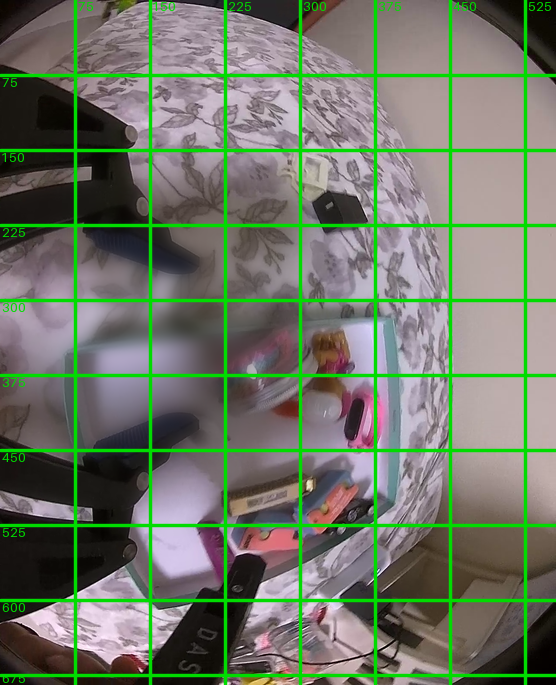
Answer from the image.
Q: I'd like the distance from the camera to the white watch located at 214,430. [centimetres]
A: It's 19.2 centimetres away.
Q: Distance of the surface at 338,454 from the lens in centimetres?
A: I'd say 24.7 centimetres.
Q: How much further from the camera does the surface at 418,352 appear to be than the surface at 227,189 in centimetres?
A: Estimated 11.0 centimetres.
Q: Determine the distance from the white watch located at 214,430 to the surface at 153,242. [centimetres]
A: Just about 15.0 centimetres.
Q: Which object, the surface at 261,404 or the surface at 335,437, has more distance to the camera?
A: It's the surface at 335,437.
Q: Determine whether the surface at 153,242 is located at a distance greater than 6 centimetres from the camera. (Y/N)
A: Y.
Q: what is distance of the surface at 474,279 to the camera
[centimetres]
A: Estimated at 35.1 centimetres.
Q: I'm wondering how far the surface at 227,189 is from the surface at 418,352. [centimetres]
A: It comes to 31.8 centimetres.
